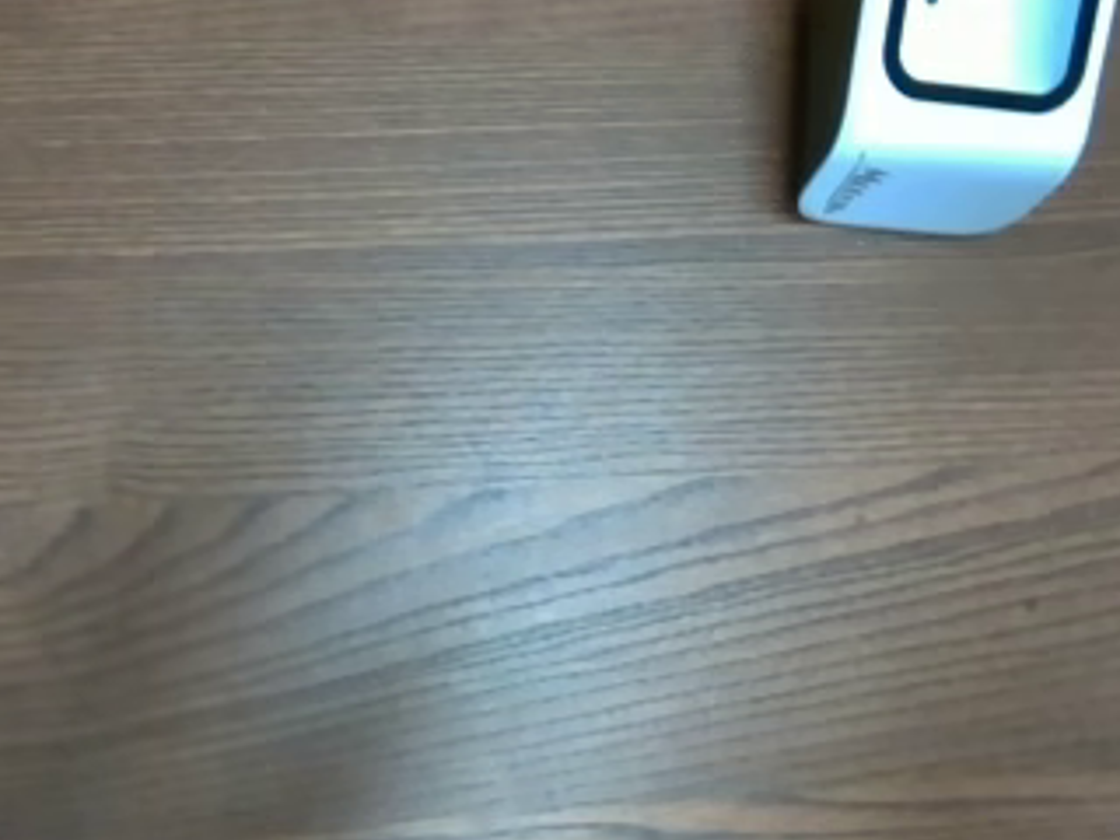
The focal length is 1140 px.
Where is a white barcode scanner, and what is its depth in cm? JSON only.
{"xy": [960, 12], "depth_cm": 37.6}
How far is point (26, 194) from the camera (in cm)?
40.7
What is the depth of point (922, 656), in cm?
43.8
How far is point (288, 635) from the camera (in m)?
0.408
